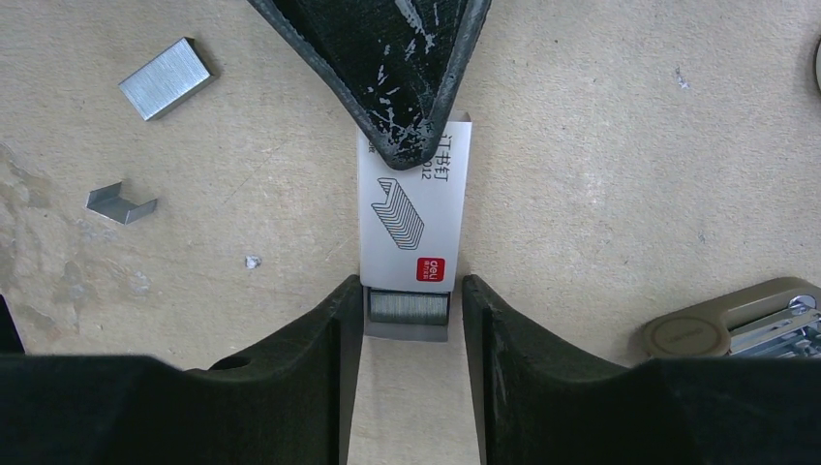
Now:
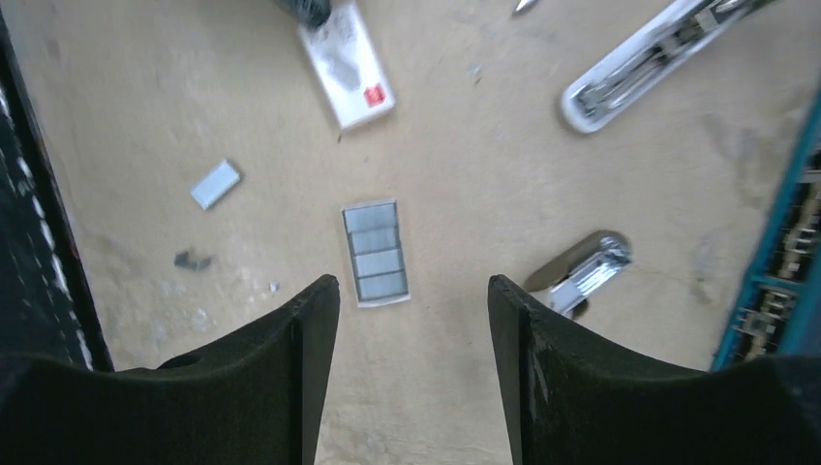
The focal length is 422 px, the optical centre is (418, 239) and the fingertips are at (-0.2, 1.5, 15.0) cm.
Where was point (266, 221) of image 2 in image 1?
[250, 158]
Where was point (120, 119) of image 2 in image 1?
out of view
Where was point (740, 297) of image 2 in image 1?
out of view
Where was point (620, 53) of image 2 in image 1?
out of view
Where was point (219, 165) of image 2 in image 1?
[175, 43]
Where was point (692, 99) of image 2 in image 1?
out of view
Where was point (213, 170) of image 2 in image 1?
[163, 52]
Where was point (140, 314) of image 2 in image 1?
[49, 262]
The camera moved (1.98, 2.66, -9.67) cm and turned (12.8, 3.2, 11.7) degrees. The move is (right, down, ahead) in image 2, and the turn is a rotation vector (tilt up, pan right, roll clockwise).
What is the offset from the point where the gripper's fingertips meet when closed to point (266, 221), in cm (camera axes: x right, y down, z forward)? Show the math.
In image 1: (250, 158)
Lens distortion: small
Corrected for the turn = (250, 158) rotated by (-12.8, -3.2, -11.7) degrees = (220, 290)
Parallax in y = 290 − 221 = 69 px
Pixels from centre = 290 − 239 = 51 px
Depth = (focal length × move down − pixels from centre × move ahead) / parallax = (422 × 2.66 − 51 × (-9.67)) / 69 = (1122.52 − (-493.17)) / 69 = 1615.69 / 69 = 23.4 cm
Right of the camera = (x − centre x) × depth / focal length = (266 − 418) × 23.4 / 422 = -8.4 cm
Down from the camera = (y − centre y) × depth / focal length = (221 − 239) × 23.4 / 422 = -1.0 cm
Offset = (right, down, depth) − fingertips = (-8.4, -1.0, 23.4) − (-0.2, 1.5, 15.0) = (-8.2, -2.5, 8.4) cm
Is that point where the fingertips would close? no
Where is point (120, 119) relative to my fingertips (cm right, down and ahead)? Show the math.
In image 1: out of view, so can't triangulate
Estimated depth ≈ 21.8 cm
Right of the camera ≈ -15.6 cm
Down from the camera ≈ -6.3 cm
Offset = (right, down, depth) − fingertips = (-15.6, -6.3, 21.8) − (-0.2, 1.5, 15.0) = (-15.4, -7.8, 6.8) cm
Is that point where the fingertips would close? no
